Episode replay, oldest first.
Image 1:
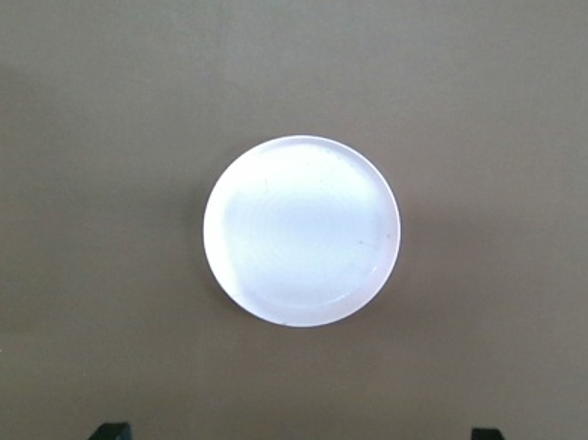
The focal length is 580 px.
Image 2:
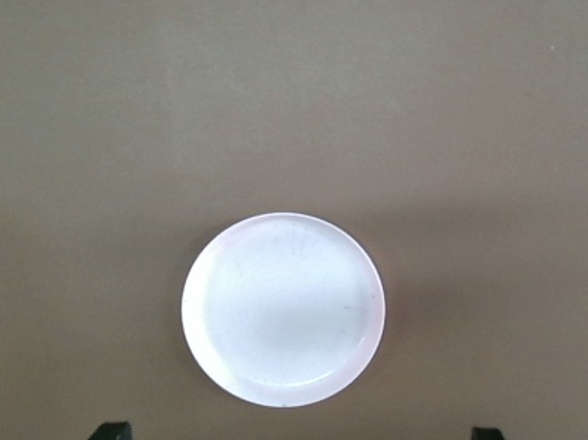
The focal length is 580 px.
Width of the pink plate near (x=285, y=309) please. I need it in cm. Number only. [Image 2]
18.8
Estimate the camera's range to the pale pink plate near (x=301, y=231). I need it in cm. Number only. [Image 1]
56.0
